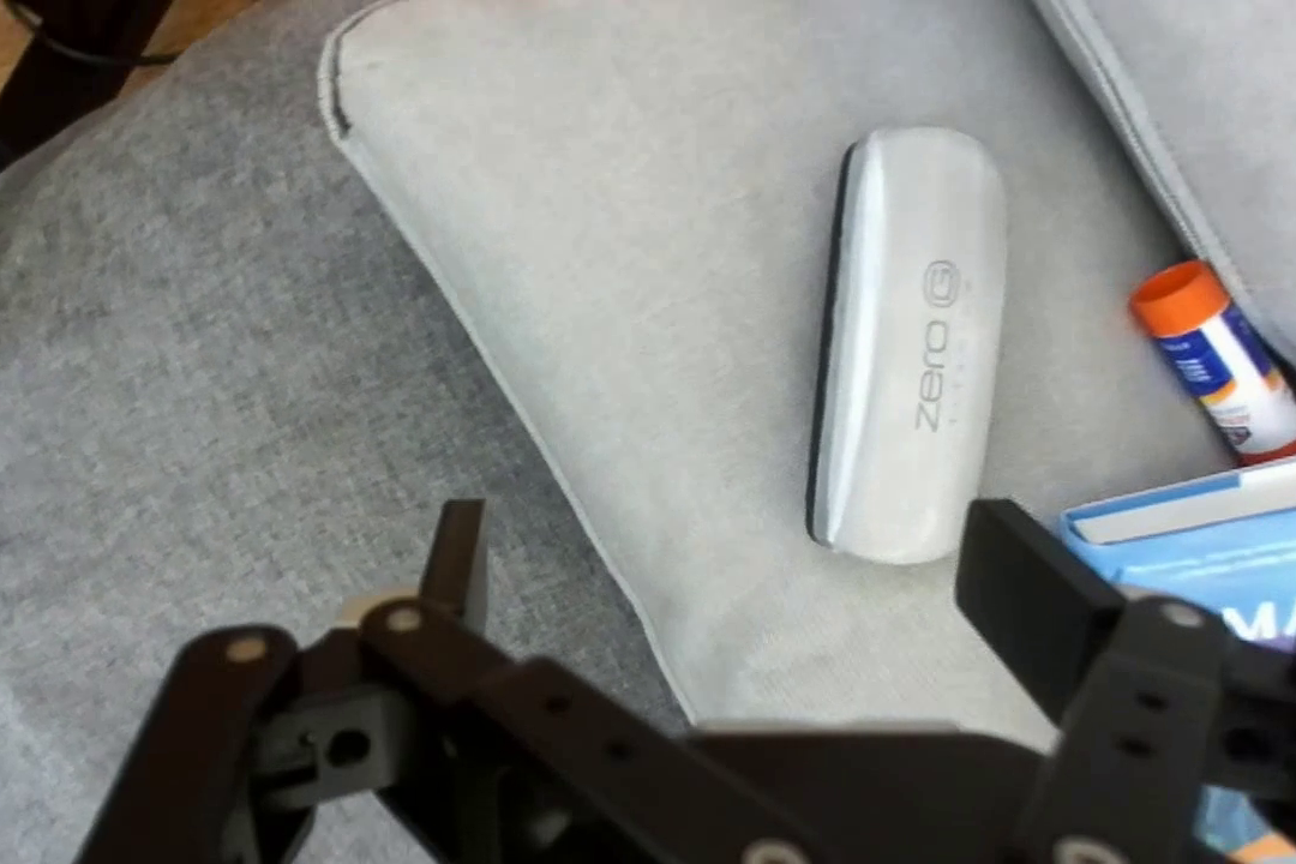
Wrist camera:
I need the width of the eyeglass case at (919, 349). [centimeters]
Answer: The eyeglass case at (919, 349): about 6.5 cm.
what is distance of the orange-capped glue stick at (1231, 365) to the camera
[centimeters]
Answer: It's roughly 34.8 cm from the lens.
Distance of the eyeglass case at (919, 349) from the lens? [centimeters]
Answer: Close to 31.7 cm.
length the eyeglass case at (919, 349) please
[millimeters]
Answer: Best guess, 160 mm.
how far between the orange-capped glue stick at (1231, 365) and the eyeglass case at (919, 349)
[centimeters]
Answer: Straight line: 13.9 cm.
